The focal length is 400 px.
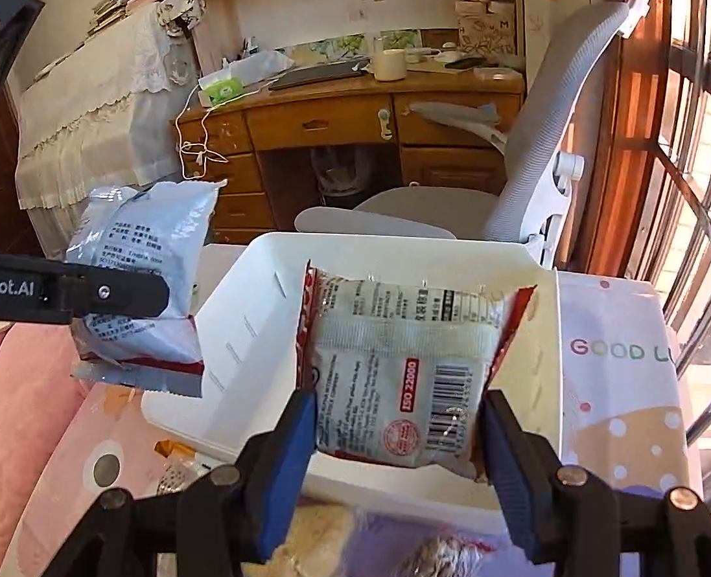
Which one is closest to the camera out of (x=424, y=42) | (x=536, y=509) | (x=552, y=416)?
(x=536, y=509)

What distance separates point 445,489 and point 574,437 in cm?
11.9

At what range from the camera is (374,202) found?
1.017 meters

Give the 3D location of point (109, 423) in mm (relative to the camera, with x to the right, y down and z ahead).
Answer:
(-298, 157, 387)

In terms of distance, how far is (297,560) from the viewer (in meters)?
0.208

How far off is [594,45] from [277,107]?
3.221 ft

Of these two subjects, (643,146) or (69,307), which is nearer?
(69,307)

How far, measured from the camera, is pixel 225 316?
1.282 feet

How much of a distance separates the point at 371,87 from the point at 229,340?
33.50 inches

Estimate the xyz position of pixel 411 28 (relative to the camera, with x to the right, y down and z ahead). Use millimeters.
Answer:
(187, -984, 1255)

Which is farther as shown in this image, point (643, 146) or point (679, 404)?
point (643, 146)

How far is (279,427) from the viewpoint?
97 millimetres

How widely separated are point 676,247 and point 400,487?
2.065ft

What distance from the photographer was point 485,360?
10.9 cm

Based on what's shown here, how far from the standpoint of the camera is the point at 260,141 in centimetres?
120.3

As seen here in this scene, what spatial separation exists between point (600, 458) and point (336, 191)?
4.755 ft

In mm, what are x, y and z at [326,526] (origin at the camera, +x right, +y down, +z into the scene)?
(-23, 161, 235)

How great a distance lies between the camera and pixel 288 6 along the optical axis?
1.325 m

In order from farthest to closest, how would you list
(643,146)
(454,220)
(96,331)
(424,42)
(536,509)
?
1. (424,42)
2. (454,220)
3. (643,146)
4. (96,331)
5. (536,509)

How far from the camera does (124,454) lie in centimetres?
35.2

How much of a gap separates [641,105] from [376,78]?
70.5 cm

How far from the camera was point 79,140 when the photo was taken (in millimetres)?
1367

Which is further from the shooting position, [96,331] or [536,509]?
[96,331]
